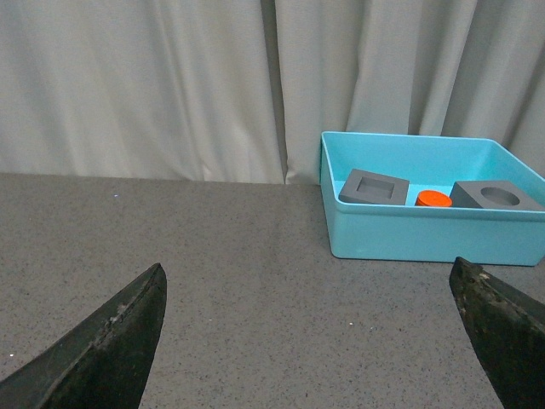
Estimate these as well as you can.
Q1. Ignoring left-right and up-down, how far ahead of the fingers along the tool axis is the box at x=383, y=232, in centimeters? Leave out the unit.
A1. 29.7

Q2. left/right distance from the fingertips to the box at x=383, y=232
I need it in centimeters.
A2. right by 13.9

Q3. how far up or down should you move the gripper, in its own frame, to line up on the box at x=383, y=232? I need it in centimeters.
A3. down by 18.5

